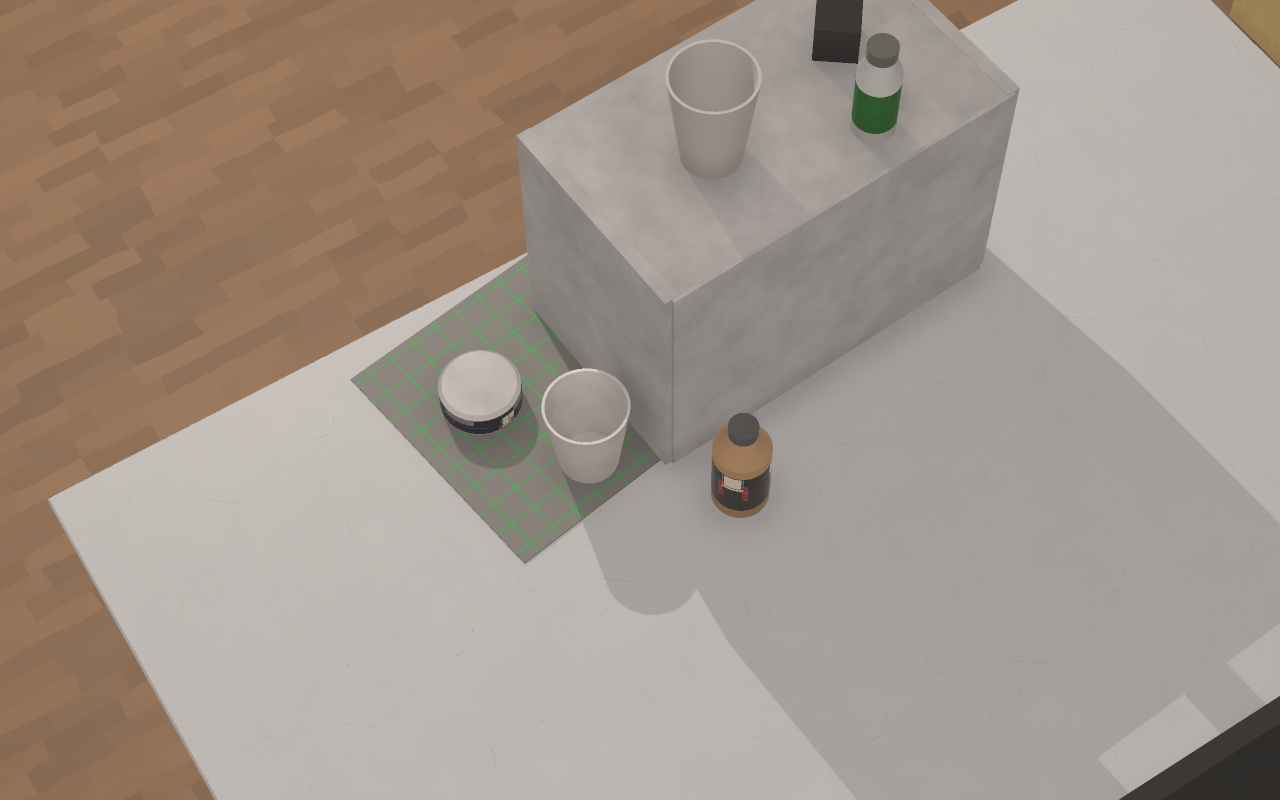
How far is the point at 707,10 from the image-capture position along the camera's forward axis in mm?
3734

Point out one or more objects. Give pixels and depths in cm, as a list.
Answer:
- can (480, 392): 224.8 cm
- cup (712, 89): 205.2 cm

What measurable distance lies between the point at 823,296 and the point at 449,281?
4.478ft

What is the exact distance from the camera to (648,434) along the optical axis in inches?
88.01

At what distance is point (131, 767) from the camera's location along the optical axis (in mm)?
3039

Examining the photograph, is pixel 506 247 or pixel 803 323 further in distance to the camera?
pixel 506 247

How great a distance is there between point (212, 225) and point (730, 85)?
1.656m

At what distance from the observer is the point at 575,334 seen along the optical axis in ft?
7.432

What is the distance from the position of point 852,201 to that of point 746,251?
0.120 m

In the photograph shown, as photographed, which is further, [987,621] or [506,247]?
[506,247]

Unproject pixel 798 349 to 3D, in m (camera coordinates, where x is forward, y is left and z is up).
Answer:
(2.229, -0.159, 0.051)

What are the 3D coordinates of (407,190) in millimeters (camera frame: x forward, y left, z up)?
(3545, 371, 334)

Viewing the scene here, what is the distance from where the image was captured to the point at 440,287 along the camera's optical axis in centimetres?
344.7

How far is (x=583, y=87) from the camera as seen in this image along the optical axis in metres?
3.650

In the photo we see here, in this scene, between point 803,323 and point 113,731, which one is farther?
point 113,731

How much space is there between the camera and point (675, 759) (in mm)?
2079

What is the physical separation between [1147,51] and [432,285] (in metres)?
1.311

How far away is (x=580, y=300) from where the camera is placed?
219.3 cm
